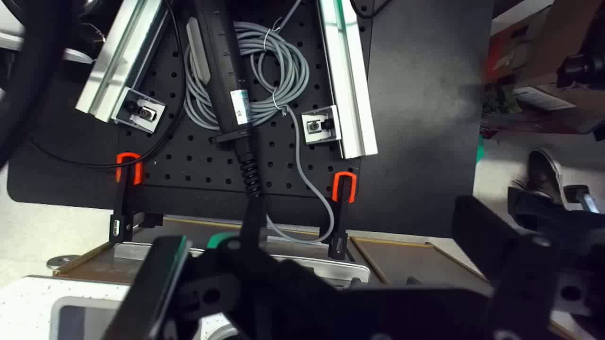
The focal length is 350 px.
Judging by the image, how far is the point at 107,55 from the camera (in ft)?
1.489

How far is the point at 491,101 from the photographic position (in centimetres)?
95.4

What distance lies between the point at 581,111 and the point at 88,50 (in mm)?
1021

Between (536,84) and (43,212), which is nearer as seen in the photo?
(536,84)

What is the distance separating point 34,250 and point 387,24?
122.6 centimetres

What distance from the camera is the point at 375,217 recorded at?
0.467 metres

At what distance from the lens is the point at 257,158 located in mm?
483

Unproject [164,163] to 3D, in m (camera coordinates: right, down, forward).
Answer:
(-0.196, -0.011, 0.491)

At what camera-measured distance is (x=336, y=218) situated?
1.484 feet

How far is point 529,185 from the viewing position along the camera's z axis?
1.191 m

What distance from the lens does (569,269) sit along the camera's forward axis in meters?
0.112

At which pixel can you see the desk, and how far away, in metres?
(416, 118), 0.467 metres

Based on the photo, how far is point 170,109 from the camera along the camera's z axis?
0.487m

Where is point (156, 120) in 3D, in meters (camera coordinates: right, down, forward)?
(-0.204, -0.070, 0.482)

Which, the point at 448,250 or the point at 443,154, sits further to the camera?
the point at 448,250

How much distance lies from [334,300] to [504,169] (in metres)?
1.301

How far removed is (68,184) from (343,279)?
531 millimetres

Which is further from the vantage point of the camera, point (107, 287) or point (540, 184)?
point (540, 184)
